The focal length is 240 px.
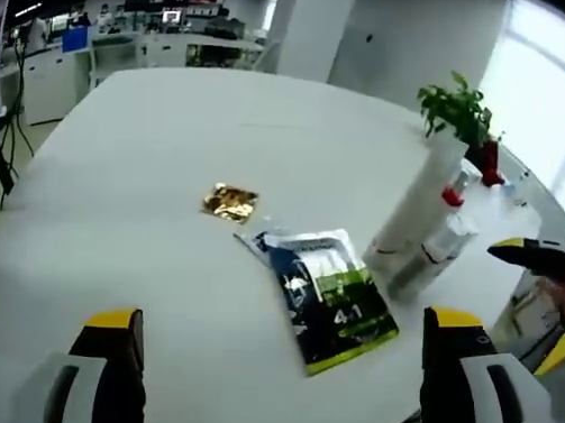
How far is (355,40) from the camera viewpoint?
2.751 m

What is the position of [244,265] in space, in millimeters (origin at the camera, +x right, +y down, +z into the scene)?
(-41, 58, 252)

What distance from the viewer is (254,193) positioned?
0.340 m

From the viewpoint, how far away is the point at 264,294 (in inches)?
9.13

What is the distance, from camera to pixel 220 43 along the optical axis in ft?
6.226

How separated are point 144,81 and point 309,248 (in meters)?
0.776

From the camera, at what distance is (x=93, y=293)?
172mm

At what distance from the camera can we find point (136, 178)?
30.1 cm

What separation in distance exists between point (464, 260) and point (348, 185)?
0.903 ft

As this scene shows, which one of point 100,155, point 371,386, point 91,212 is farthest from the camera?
point 100,155

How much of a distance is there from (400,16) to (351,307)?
3.469m

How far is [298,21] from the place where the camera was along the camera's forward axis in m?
2.091

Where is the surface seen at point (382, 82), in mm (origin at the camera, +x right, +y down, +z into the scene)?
(1309, -1671, 2576)

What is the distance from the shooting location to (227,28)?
102.88 inches

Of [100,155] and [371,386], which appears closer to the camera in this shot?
[371,386]

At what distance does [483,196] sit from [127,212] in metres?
1.010

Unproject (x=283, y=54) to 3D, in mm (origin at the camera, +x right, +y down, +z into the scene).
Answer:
(15, -1844, 2362)

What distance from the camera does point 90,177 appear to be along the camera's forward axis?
0.274m

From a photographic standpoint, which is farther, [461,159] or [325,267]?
[325,267]

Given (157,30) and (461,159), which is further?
(157,30)

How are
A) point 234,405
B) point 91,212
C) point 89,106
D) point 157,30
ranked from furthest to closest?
point 157,30, point 89,106, point 91,212, point 234,405

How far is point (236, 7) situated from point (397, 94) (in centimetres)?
373.1

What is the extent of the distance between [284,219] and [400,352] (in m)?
0.224
